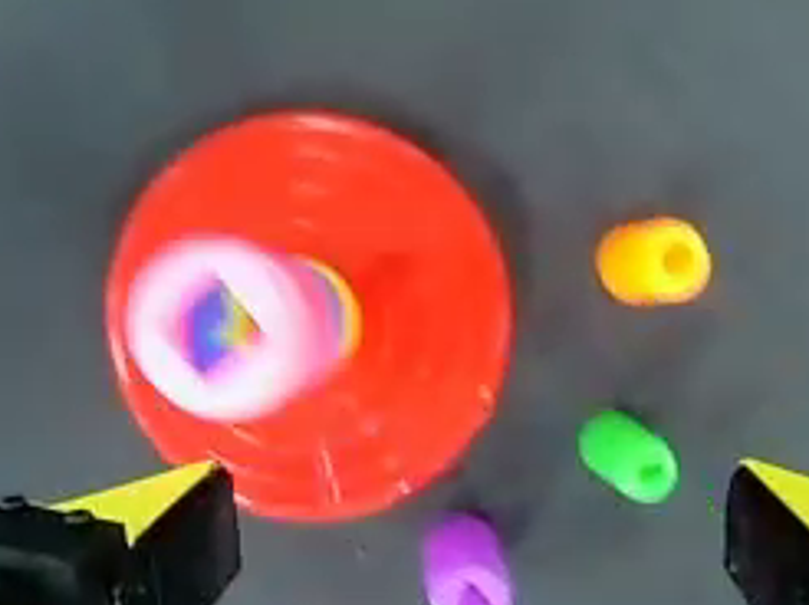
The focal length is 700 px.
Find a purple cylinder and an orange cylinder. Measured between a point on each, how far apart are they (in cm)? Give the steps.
Purple cylinder: at (465, 557), depth ≈ 24.8 cm
Orange cylinder: at (656, 261), depth ≈ 26.0 cm
Gap across the image ≈ 13.5 cm
Depth gap = 26.0 − 24.8 = 1.2 cm
Total distance = √(gap across the image² + depth gap²) = √(13.5² + 1.2²) = 13.6 cm
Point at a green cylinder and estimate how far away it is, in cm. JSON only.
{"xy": [619, 448], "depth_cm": 26.6}
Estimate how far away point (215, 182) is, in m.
0.265
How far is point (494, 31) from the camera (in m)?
0.314
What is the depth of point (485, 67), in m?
0.312
